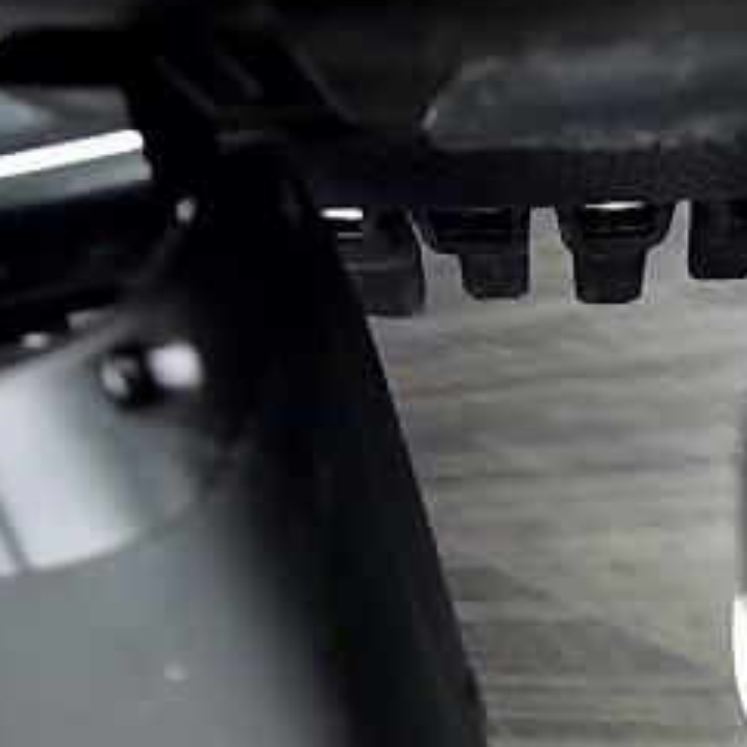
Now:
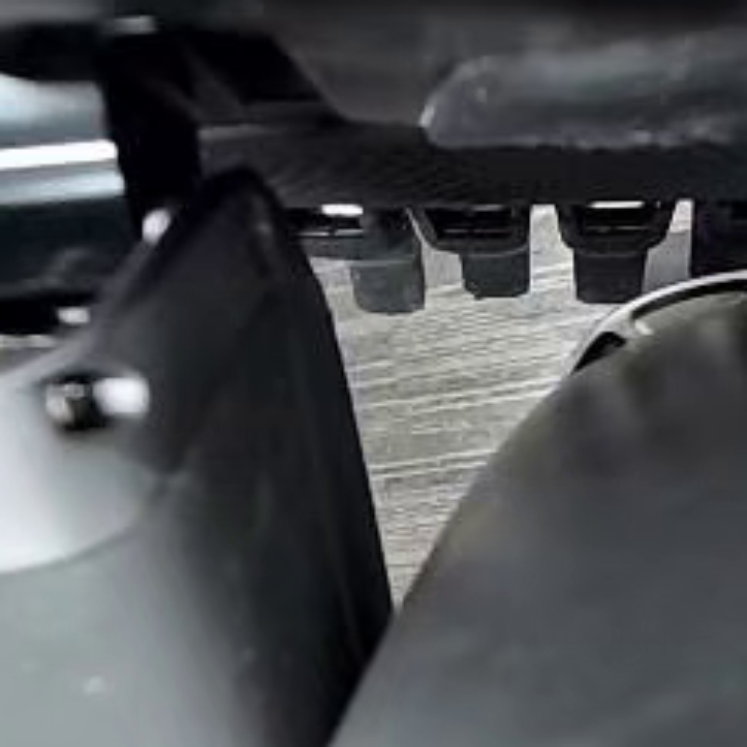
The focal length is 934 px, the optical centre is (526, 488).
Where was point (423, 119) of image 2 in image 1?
on the gripper
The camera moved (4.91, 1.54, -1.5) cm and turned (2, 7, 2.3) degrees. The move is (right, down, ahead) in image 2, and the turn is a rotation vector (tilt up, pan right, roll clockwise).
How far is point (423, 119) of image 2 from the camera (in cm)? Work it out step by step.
Same point in image 1: it moves with the camera, so can't triangulate
Estimated depth: about 6.0 cm
